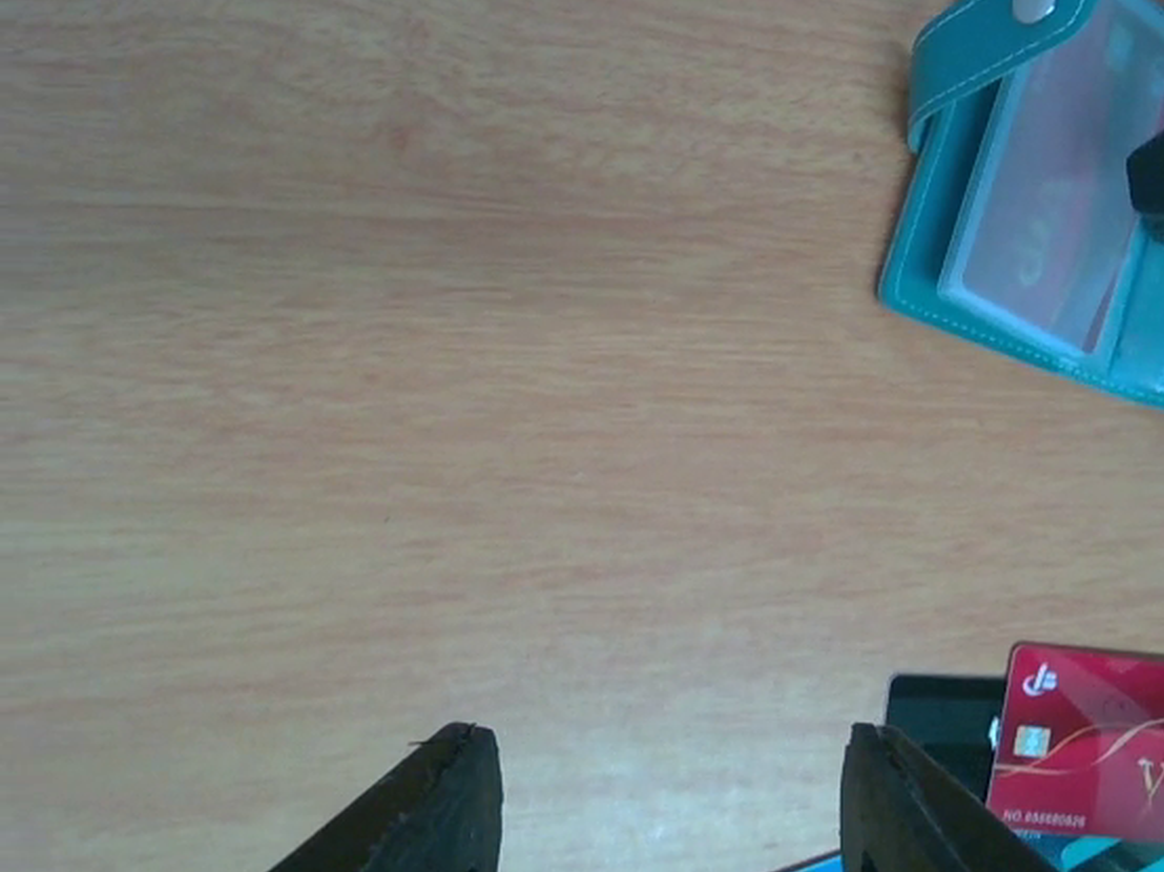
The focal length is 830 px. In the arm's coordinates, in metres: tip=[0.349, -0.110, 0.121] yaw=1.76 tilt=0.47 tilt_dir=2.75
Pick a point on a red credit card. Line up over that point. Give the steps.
Red credit card: at (1123, 746)
Spot straight below the gripper: (552, 589)
Gap right in the image ~ 0.168 m
Gap up in the image ~ -0.054 m
Image right, in the arm's axes = (cos(yaw), sin(yaw)) = (cos(1.76), sin(1.76)) = (-0.188, 0.982)
Image up, in the arm's axes = (-sin(yaw), cos(yaw)) = (-0.982, -0.188)
Move = gap right * image right + gap up * image up = 0.168 * (-0.188, 0.982) + (-0.054) * (-0.982, -0.188) = (0.021, 0.175) m
New position = tip + move = (0.349, -0.110) + (0.021, 0.175) = (0.370, 0.065) m
Distance to move = sqrt(0.021**2 + 0.175**2) = 0.176 m
Lined up already (within 0.02 m)? 0.176 >= 0.02, so no
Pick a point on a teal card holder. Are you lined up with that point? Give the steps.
Teal card holder: at (1024, 255)
Spot straight below the gripper: (552, 589)
Gap right in the image ~ 0.118 m
Gap up in the image ~ 0.084 m
Image right, in the arm's axes = (cos(yaw), sin(yaw)) = (cos(1.76), sin(1.76)) = (-0.188, 0.982)
Image up, in the arm's axes = (-sin(yaw), cos(yaw)) = (-0.982, -0.188)
Move = gap right * image right + gap up * image up = 0.118 * (-0.188, 0.982) + 0.084 * (-0.982, -0.188) = (-0.105, 0.100) m
New position = tip + move = (0.349, -0.110) + (-0.105, 0.100) = (0.244, -0.010) m
Distance to move = sqrt((-0.105)**2 + 0.100**2) = 0.145 m
Lined up (within 0.02 m)? 0.145 >= 0.02, so no
